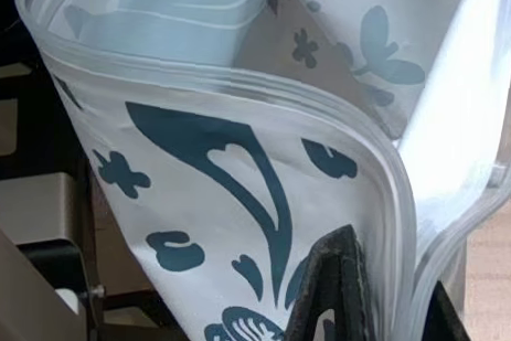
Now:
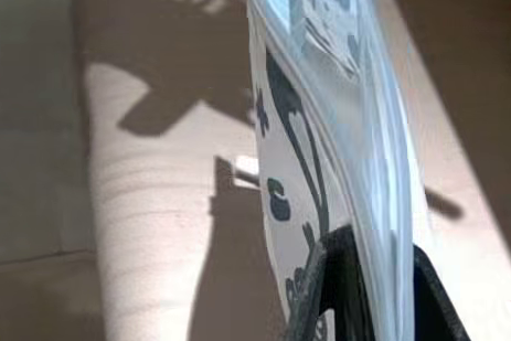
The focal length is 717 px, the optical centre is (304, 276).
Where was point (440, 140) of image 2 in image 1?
out of view
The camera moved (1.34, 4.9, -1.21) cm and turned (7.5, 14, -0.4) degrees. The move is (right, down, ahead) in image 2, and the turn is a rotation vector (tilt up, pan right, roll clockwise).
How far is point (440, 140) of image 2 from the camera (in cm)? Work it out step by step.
Same point in image 1: out of view, so can't triangulate
Depth by eye ≈ 42.5 cm
